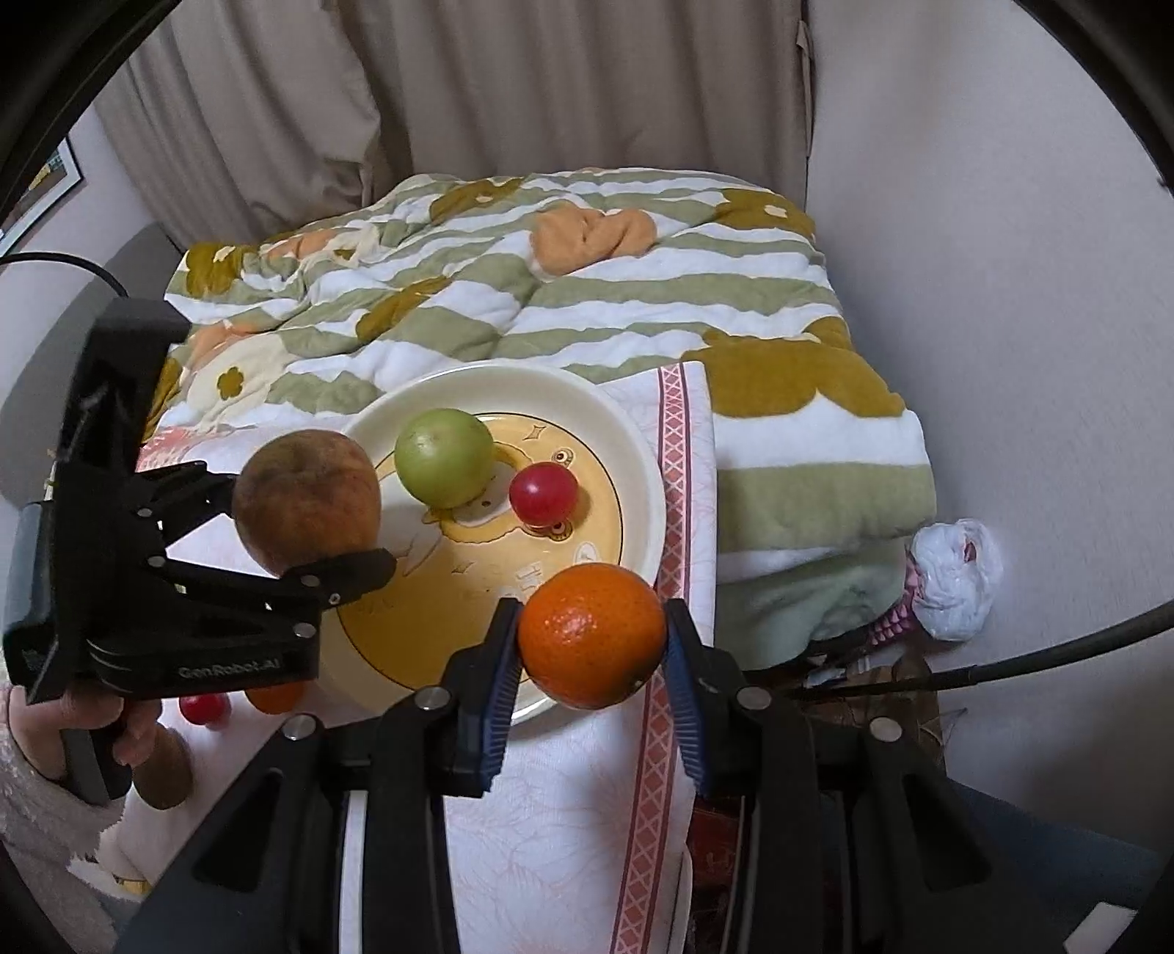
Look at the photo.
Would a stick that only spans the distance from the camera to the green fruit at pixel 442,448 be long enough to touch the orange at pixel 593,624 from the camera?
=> yes
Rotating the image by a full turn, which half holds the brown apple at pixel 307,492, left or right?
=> left
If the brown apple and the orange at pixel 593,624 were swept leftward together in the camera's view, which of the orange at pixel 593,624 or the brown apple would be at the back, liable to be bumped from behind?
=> the orange
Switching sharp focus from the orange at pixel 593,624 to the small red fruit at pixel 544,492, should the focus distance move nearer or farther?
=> farther
